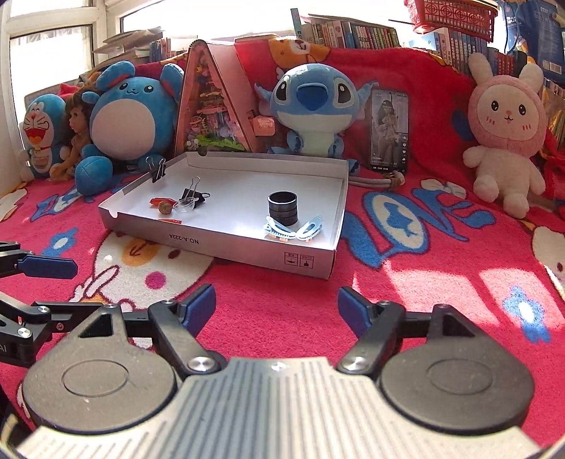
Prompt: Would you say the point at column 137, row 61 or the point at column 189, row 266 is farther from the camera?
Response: the point at column 137, row 61

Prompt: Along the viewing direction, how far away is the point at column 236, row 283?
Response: 9.2 inches

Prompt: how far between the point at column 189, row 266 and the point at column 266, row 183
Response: 7.8 inches

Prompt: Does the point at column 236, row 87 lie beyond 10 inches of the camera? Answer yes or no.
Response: yes

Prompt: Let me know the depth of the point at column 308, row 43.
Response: 16.9 inches

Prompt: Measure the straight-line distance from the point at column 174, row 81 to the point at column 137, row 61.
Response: 7.2 inches

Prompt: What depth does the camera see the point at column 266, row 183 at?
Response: 15.9 inches

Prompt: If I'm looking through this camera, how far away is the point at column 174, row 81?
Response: 16.5 inches

